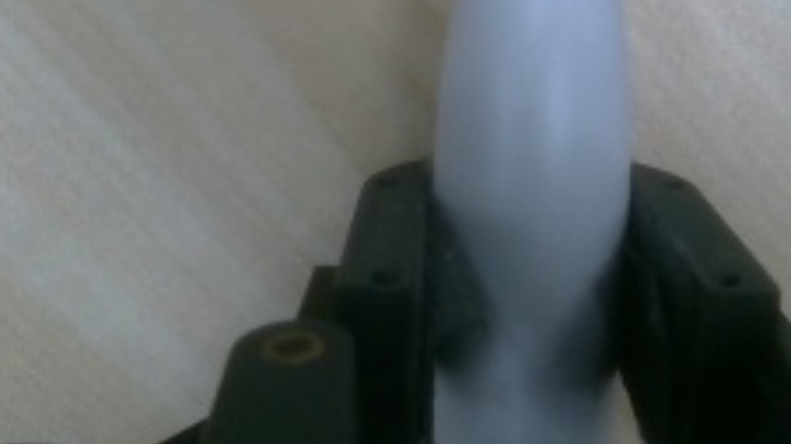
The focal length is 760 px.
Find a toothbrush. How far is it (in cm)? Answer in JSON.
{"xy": [530, 169], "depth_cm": 8.1}
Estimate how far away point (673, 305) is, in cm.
7.8
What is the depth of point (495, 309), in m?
0.09
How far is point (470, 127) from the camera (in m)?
0.08
